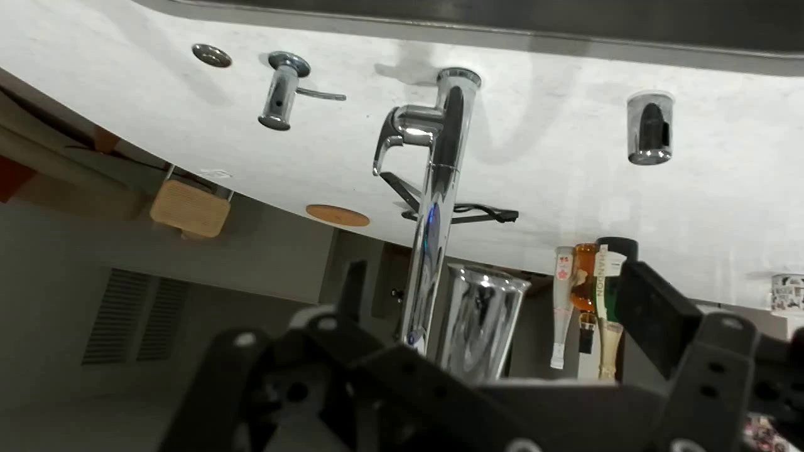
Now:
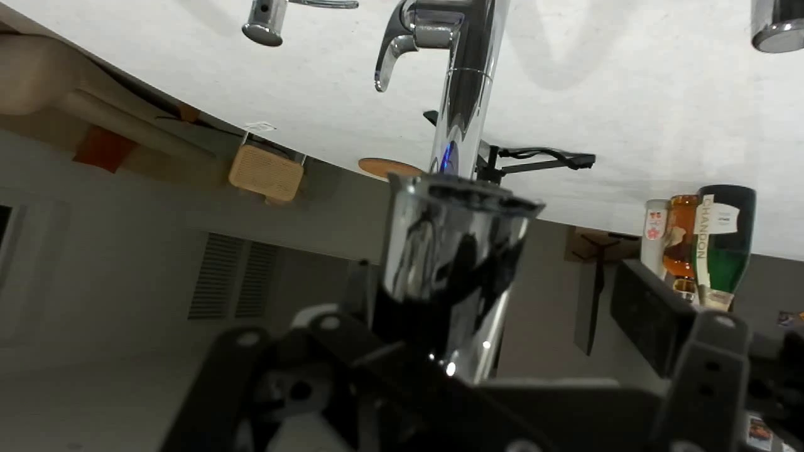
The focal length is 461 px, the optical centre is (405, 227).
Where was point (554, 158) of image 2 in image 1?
[485, 213]
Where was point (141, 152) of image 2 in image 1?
[38, 181]
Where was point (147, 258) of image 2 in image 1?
[39, 297]
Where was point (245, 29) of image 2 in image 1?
[260, 117]
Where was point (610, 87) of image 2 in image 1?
[533, 166]
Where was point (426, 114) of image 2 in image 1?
[382, 175]
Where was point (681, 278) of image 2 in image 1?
[585, 312]
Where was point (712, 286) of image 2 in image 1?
[608, 319]
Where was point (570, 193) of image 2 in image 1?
[495, 240]
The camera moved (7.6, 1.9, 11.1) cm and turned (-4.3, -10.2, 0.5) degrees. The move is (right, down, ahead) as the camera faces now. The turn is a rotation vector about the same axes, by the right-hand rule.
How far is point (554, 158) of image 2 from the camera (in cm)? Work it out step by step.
Same point in image 1: (485, 213)
Lens distortion: small
With the camera's turn undone = (485, 213) rotated by (4.3, 10.2, -0.5) degrees = (574, 175)
Disparity in x = 574 − 554 = 20 px
Pixels from centre = 574 − 405 = 169 px
Depth = (focal length × move right − pixels from centre × move ahead) ÷ disparity = (461 × 7.6 − 169 × 11.1) ÷ 20 = (3503.6 − 1875.9) ÷ 20 = 1627.7 ÷ 20 = 81.4 cm
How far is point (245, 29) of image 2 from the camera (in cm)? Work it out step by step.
Same point in image 1: (260, 117)
Lens distortion: small
With the camera's turn undone = (260, 117) rotated by (4.3, 10.2, -0.5) degrees = (343, 86)
Disparity in x = 343 − 245 = 98 px
Pixels from centre = 343 − 405 = -62 px
Depth = (focal length × move right − pixels from centre × move ahead) ÷ disparity = (461 × 7.6 − (-62) × 11.1) ÷ 98 = (3503.6 − (-688.2)) ÷ 98 = 4191.8 ÷ 98 = 42.8 cm
